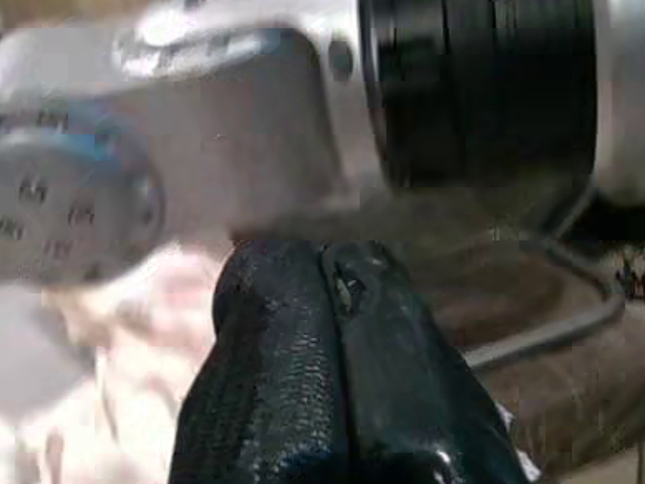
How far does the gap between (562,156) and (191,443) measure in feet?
0.38

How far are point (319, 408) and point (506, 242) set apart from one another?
2.784ft

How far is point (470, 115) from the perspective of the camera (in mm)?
142

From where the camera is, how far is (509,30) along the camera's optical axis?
13.3 cm

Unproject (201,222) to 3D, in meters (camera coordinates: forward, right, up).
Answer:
(0.154, -0.029, 0.005)

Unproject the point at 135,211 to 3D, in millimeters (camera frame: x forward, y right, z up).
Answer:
(146, -43, 7)

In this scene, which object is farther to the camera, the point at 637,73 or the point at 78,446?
the point at 78,446

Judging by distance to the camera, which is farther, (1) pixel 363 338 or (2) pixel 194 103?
(2) pixel 194 103

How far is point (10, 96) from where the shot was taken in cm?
13.5

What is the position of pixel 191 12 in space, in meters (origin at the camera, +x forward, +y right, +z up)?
(0.145, -0.030, 0.052)

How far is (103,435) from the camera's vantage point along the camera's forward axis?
1.014 feet

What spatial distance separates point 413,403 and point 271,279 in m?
0.02

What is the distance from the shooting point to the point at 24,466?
0.923ft

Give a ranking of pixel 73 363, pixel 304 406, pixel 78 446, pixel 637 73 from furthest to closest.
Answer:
pixel 73 363, pixel 78 446, pixel 637 73, pixel 304 406

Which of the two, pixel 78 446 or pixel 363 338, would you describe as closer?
pixel 363 338

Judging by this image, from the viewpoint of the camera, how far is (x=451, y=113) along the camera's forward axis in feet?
0.47

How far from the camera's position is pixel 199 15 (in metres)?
0.14

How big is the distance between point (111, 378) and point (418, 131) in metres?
0.26

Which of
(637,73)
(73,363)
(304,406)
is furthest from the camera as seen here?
(73,363)

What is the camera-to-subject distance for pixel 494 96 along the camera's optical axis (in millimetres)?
140

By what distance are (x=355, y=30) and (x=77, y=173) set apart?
0.07 metres

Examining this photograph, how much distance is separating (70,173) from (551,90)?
0.10m

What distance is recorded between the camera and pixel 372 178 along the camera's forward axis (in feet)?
0.50
